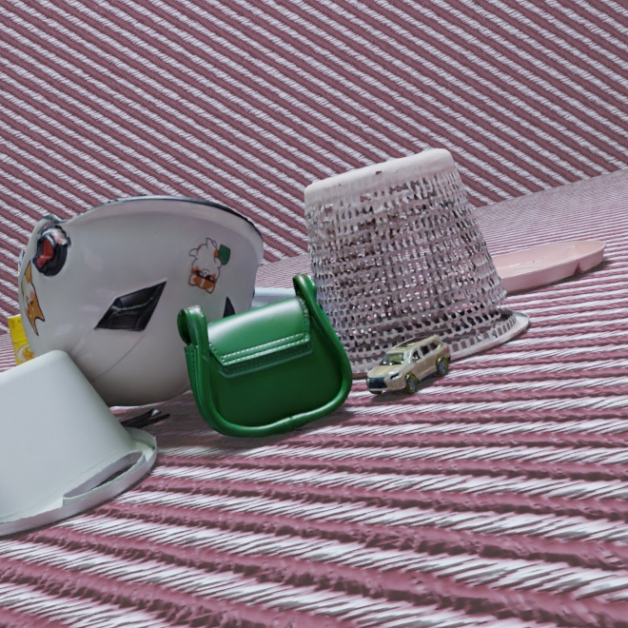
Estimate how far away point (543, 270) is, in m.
1.142
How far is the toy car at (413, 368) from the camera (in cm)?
74.6
